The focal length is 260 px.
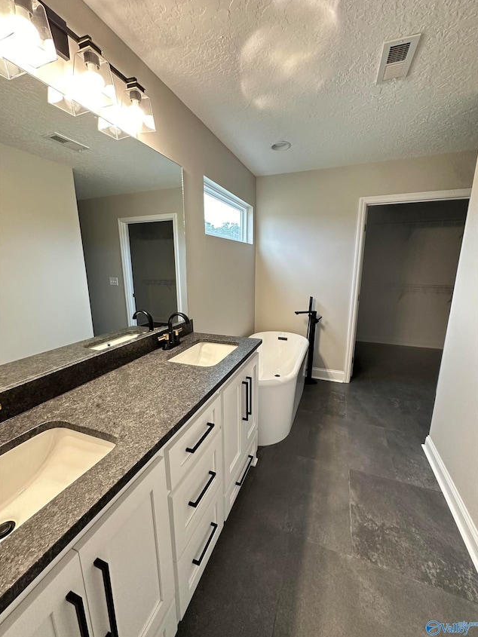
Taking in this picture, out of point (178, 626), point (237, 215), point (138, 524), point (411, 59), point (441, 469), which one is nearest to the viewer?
point (138, 524)

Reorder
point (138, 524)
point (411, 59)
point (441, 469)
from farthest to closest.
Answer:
1. point (441, 469)
2. point (411, 59)
3. point (138, 524)

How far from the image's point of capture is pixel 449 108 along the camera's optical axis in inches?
69.5

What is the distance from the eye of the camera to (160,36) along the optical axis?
4.08ft

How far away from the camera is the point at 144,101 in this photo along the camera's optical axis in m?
1.33

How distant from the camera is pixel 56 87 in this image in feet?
3.36

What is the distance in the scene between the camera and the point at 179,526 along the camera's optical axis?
960 millimetres

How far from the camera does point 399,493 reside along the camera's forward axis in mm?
1713

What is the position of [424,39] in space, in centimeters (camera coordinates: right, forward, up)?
(86, 123, 130)

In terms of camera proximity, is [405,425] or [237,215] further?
[237,215]

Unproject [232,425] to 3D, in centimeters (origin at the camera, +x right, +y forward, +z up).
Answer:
(-4, 143, -58)

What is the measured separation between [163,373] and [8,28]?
1.35 m

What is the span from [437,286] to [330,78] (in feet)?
13.7

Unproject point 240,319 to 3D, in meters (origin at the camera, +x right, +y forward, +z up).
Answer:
(0.01, 3.03, -0.01)

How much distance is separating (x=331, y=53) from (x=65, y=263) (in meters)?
1.63

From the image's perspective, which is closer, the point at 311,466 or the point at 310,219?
the point at 311,466

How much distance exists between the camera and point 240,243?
2881 mm

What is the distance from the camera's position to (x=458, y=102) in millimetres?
1688

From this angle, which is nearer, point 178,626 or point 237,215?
point 178,626

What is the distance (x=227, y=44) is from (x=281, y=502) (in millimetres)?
2526

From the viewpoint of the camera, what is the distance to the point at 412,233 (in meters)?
4.49

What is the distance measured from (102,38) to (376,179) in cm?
259

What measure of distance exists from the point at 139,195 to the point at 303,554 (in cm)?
213
